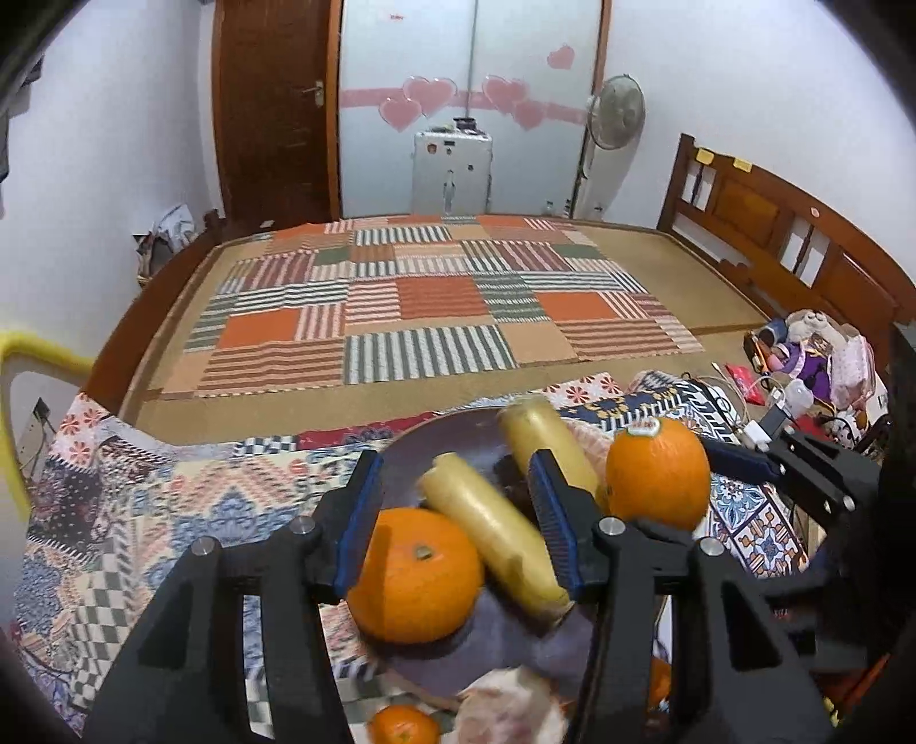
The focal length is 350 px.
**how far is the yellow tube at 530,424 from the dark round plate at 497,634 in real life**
11.7 centimeters.

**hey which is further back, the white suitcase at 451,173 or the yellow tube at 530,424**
The white suitcase.

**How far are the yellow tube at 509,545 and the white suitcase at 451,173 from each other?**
160.2 centimeters.

